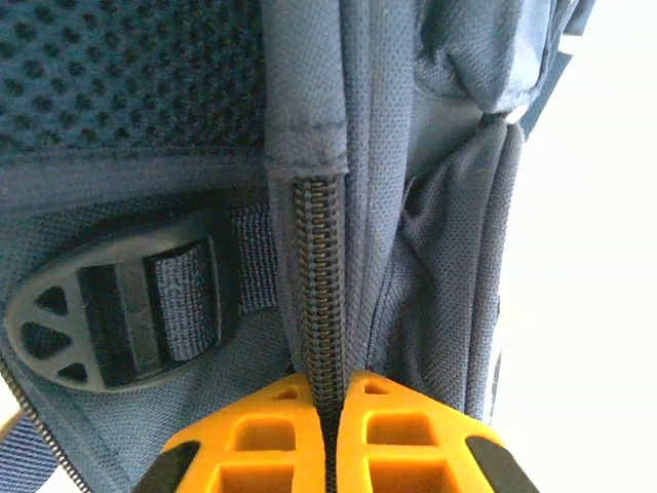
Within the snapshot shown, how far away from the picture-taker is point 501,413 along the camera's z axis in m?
0.726

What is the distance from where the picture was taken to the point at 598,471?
0.623 meters

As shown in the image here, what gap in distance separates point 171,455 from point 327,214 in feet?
0.145

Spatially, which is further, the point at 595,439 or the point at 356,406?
the point at 595,439

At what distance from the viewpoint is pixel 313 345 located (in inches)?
2.93

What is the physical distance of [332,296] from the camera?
0.071 meters

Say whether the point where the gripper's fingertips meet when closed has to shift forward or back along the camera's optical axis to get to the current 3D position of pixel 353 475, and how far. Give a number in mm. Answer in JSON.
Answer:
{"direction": "back", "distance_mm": 38}

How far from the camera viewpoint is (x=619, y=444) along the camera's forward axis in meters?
0.631

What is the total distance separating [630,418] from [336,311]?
2.616 feet

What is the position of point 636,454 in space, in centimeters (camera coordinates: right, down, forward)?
(48.2, 32.1, 61.6)

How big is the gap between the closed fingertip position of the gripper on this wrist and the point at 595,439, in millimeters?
759

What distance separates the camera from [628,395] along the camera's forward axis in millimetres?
657

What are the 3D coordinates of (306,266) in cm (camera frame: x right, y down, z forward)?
(-0.3, 0.3, 6.9)

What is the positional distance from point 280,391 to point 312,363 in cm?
1.1

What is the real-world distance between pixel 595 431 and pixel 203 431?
0.794 metres

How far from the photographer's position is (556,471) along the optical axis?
0.645 metres

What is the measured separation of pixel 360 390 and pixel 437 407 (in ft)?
0.050

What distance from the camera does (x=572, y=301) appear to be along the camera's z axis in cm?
74.7

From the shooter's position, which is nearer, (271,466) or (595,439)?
(271,466)

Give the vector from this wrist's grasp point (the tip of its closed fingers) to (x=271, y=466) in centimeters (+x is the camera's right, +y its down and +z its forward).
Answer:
(-1.0, -0.2, -3.4)

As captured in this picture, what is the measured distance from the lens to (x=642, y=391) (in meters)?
0.651

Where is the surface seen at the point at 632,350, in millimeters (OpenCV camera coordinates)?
(525, 177, 678)

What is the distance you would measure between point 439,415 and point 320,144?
50 millimetres
